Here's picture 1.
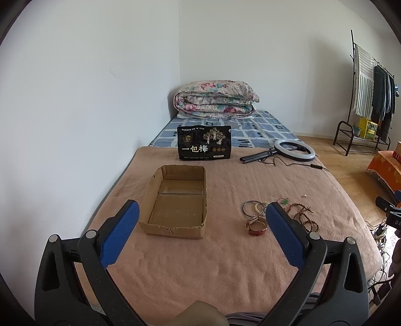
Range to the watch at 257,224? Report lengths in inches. 14.9
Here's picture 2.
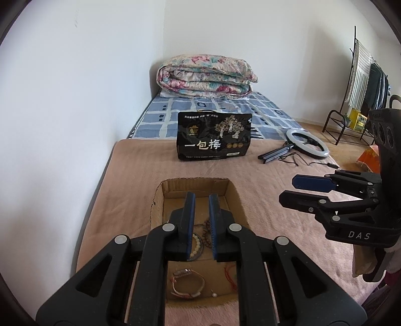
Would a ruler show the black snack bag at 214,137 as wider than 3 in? Yes.
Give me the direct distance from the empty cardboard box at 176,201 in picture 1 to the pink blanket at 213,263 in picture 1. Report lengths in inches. 9.1
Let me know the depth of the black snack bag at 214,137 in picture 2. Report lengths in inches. 18.0
